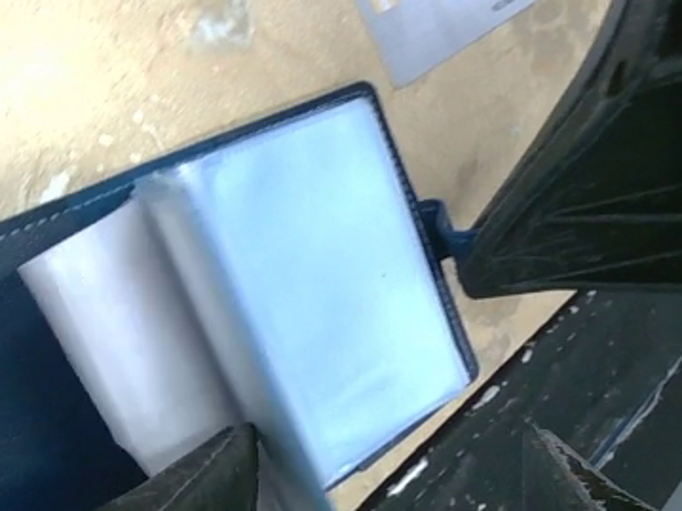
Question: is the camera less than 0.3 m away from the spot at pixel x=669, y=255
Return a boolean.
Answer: true

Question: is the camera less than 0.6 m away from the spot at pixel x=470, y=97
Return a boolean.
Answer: true

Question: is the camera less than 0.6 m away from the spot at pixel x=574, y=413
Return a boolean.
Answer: true

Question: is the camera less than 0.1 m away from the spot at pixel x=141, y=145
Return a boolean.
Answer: false

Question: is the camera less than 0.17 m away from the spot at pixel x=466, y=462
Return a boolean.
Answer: false

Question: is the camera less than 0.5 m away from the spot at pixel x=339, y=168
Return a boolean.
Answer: true

